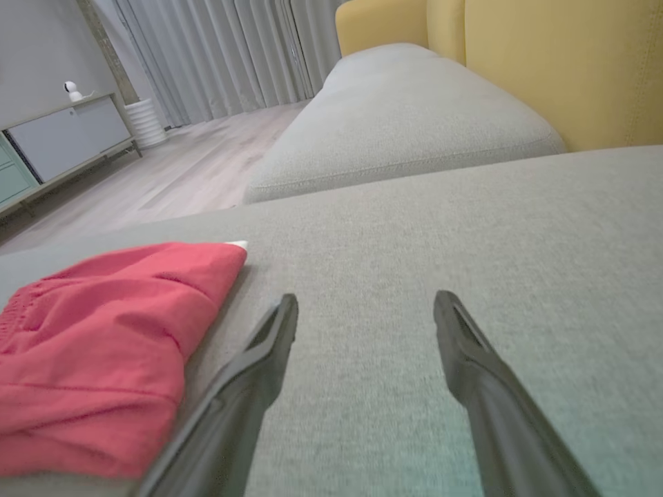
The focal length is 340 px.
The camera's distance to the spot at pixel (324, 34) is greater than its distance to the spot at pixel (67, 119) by 931 millimetres.
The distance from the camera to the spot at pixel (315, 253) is 262 millimetres.
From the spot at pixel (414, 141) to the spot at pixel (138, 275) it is 463 millimetres.
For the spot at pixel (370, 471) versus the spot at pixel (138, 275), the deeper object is the spot at pixel (138, 275).
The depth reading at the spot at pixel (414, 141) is 555 millimetres.
